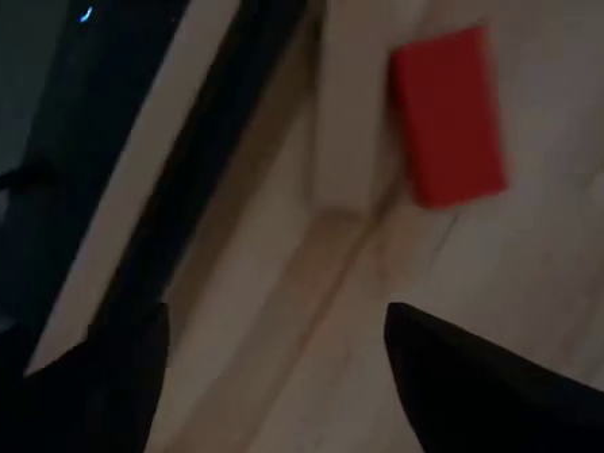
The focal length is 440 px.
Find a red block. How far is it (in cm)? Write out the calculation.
Position in the image: (445, 88)
Edges: (436, 38), (465, 200)
Size in pixels = sqrt((465 - 436)^2 + (200 - 38)^2) = 165 px
True size ≈ 5.8 cm
Distance from the camera = focal length * true size / size in pixels = 440 * 5.8 / 165 = 15.5 cm
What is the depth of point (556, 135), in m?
0.166
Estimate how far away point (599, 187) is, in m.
0.168
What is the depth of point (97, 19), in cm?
17.5
